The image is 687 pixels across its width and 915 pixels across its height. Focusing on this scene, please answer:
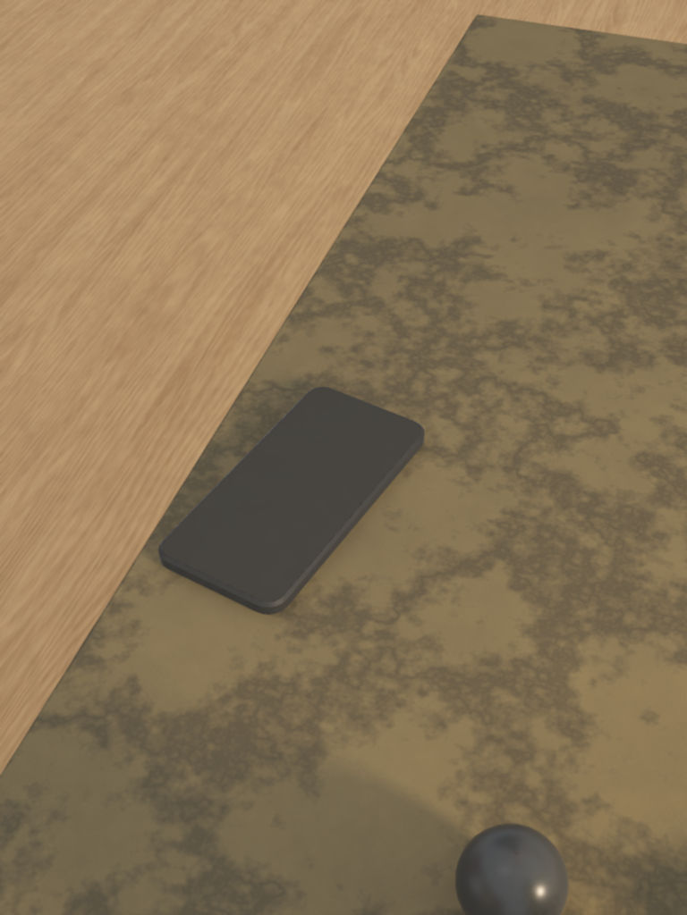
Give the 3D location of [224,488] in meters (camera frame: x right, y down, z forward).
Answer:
(-0.057, 0.015, 0.622)

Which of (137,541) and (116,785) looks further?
(137,541)

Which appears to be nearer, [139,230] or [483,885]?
[483,885]

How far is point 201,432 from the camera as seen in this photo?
2.001m

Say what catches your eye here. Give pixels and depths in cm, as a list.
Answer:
- ball [511,873]: 44.2 cm

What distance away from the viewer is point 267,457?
25.11 inches

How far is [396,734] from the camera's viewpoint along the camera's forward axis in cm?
52.9

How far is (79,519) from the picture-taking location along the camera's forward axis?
1.868 metres

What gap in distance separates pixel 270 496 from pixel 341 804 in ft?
0.542

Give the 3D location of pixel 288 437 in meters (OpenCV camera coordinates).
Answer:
(-0.027, -0.010, 0.648)

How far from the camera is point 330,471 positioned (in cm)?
63.0

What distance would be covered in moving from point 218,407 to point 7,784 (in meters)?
1.545

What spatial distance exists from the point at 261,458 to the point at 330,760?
17.1 cm

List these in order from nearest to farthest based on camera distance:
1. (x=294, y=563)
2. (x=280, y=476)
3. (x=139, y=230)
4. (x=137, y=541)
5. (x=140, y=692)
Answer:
1. (x=140, y=692)
2. (x=294, y=563)
3. (x=280, y=476)
4. (x=137, y=541)
5. (x=139, y=230)

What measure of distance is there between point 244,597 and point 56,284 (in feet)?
5.945

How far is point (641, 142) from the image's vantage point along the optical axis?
87.2cm

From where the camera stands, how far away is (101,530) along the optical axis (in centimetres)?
185.2

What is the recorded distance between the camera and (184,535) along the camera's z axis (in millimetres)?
600
